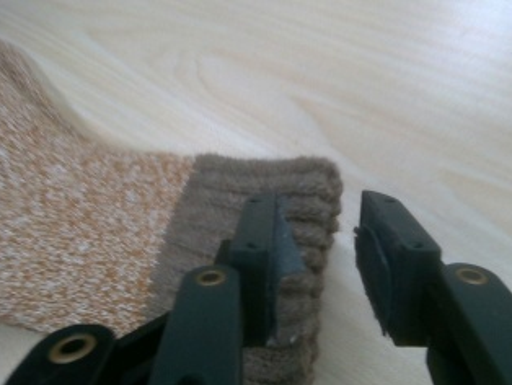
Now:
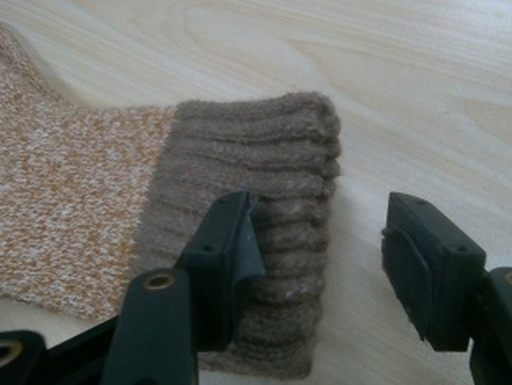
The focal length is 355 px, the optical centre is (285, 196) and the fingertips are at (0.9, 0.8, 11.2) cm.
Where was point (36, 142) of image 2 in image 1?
[55, 177]
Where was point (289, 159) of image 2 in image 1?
[299, 211]
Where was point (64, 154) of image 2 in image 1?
[83, 191]
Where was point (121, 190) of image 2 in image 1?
[139, 230]
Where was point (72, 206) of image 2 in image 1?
[89, 242]
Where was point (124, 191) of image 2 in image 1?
[142, 232]
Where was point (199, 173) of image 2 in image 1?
[214, 220]
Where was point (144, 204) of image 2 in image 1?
[161, 246]
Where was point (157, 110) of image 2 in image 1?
[176, 159]
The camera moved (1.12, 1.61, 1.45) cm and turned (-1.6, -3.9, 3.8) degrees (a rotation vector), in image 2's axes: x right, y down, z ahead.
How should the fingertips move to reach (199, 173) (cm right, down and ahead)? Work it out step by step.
Match in image 1: (214, 220)
Lens distortion: small
With the camera's turn undone = (214, 220) rotated by (1.6, 3.9, -3.8) degrees = (240, 214)
Shift in x = 240 − 199 = 41 px
Pixels from centre = 240 − 285 = -45 px
Depth = (focal length × move right − pixels from centre × move ahead) / shift = (355 × 1.12 − (-45) × 1.45) / 41 = (397.6 − (-65.25)) / 41 = 462.85 / 41 = 11.3 cm
Right of the camera = (x − centre x) × depth / focal length = (199 − 285) × 11.3 / 355 = -2.7 cm
Down from the camera = (y − centre y) × depth / focal length = (173 − 196) × 11.3 / 355 = -0.7 cm
From the fingertips = (right, down, depth) − fingertips = (-2.7, -0.7, 11.3) − (0.9, 0.8, 11.2) = (-3.6, -1.5, 0.1) cm
Would the fingertips close on that exact spot? maybe
